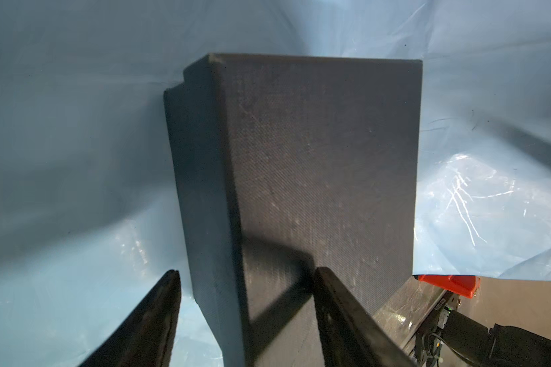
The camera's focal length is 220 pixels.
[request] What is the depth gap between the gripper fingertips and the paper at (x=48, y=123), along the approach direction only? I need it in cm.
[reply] 3.1
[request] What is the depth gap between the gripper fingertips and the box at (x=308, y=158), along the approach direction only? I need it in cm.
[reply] 1.4
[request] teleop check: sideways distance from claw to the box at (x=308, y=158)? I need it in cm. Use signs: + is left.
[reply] -2.3
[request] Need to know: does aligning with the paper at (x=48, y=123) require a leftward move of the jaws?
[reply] yes
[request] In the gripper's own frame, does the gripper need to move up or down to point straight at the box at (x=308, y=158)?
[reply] up
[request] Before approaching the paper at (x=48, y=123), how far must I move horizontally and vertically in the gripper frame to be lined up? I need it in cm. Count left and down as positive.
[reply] (8.7, -5.7)
